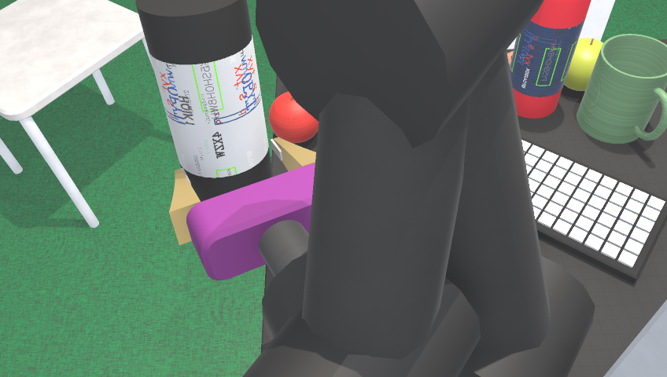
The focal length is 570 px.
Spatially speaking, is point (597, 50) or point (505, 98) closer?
point (505, 98)

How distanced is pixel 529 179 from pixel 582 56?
0.210 metres

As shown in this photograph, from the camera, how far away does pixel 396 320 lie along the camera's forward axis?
31.1 centimetres

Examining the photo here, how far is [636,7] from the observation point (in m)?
2.169

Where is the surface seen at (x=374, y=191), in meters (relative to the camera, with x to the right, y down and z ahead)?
(0.021, 0.001, 0.286)

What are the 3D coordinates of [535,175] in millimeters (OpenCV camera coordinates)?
(255, -16, 720)

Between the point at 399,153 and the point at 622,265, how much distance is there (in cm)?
47.2

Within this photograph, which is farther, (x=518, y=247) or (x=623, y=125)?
(x=623, y=125)

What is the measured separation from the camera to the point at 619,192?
0.697 meters

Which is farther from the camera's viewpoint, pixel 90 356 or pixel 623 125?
pixel 90 356

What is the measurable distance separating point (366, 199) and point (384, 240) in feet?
0.079

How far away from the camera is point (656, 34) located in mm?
2060

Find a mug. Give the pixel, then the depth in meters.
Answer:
(624, 95), 0.707 meters

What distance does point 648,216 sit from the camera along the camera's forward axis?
0.671 meters

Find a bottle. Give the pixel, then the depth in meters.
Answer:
(209, 90), 0.469 meters

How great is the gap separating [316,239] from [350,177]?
4.9 cm

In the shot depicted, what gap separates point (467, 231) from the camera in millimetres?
339

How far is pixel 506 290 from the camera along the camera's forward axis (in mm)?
374

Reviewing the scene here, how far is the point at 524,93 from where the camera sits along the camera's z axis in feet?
2.564
